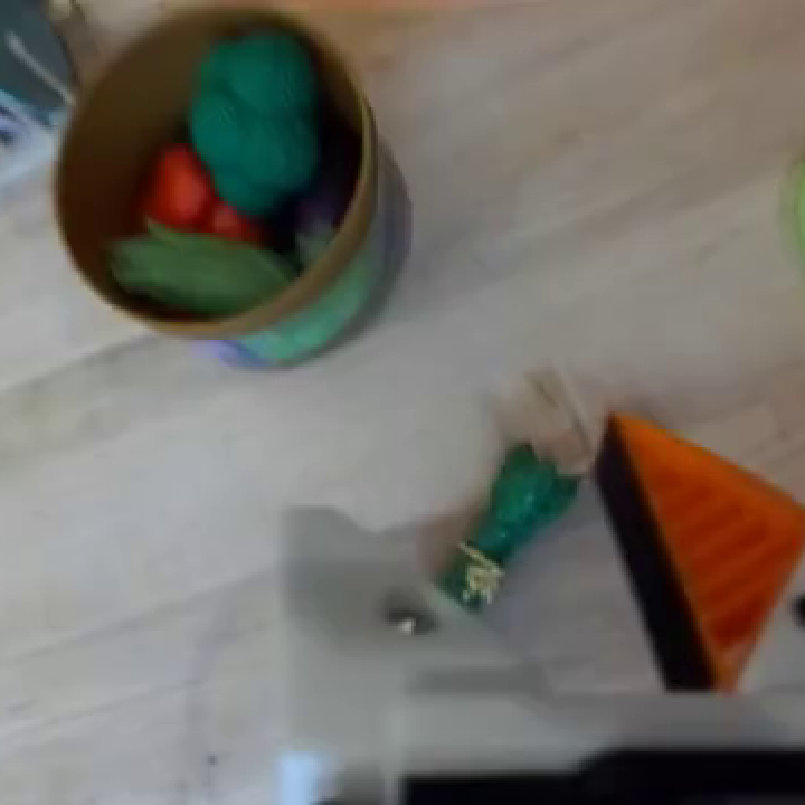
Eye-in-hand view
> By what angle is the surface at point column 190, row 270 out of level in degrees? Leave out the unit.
15
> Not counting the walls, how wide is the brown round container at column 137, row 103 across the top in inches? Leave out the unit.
5.3
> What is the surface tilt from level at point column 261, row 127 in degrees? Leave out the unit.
26
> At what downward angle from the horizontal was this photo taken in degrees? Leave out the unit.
76
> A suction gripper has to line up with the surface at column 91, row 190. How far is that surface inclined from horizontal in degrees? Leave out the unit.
80
